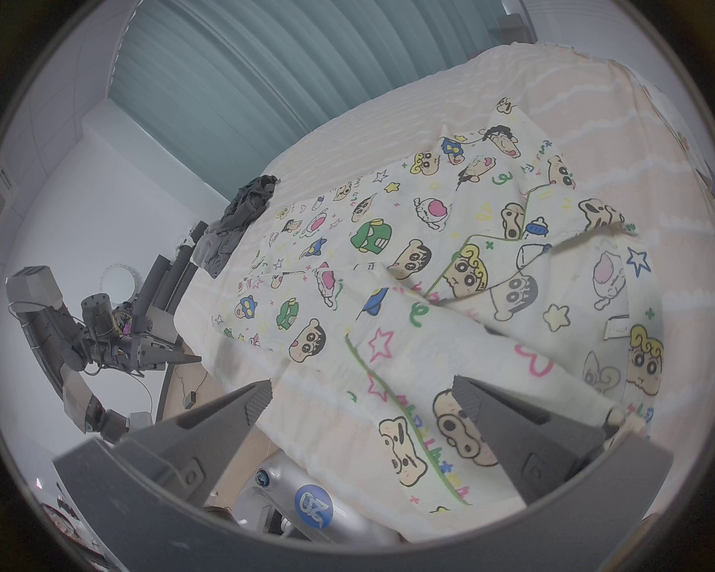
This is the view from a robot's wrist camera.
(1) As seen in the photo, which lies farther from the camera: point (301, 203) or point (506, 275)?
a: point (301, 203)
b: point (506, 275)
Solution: a
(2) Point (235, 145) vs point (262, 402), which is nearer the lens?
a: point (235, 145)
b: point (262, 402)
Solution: b
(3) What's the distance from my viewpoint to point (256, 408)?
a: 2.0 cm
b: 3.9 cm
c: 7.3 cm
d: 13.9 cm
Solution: c
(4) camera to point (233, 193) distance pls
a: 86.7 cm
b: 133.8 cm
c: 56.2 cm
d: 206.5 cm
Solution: d
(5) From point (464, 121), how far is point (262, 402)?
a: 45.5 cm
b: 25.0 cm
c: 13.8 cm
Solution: a
